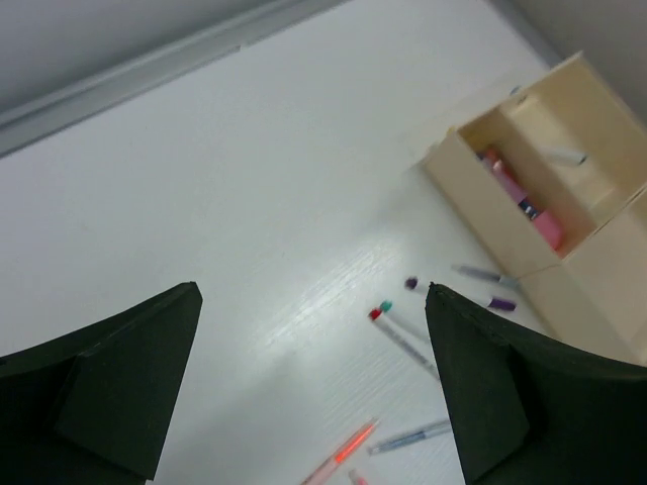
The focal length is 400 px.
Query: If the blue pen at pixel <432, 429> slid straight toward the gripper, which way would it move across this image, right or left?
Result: left
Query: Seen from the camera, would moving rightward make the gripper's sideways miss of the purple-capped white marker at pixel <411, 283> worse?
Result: no
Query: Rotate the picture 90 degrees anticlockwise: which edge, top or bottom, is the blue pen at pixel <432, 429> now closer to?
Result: top
